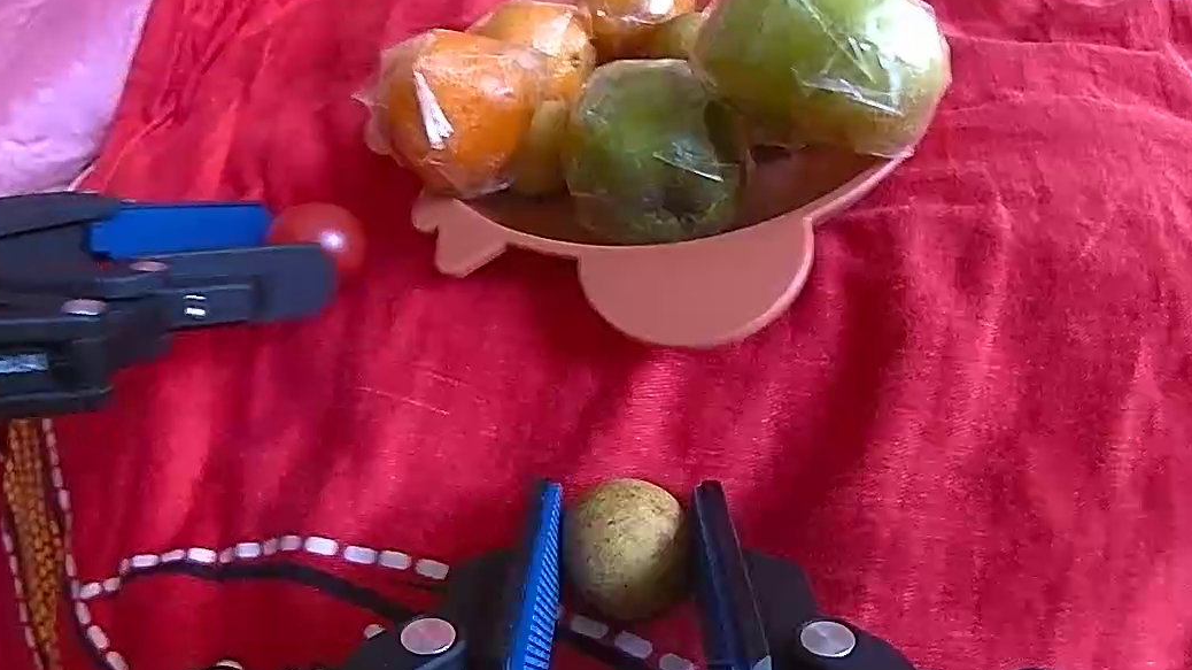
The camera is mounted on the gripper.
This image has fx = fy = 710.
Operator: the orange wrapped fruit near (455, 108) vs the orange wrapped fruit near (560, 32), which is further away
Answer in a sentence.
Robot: Between the orange wrapped fruit near (455, 108) and the orange wrapped fruit near (560, 32), the more distant from the lens is the orange wrapped fruit near (560, 32).
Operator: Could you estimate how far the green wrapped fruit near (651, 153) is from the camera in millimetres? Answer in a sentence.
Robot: In this image, the depth of the green wrapped fruit near (651, 153) is roughly 145 mm.
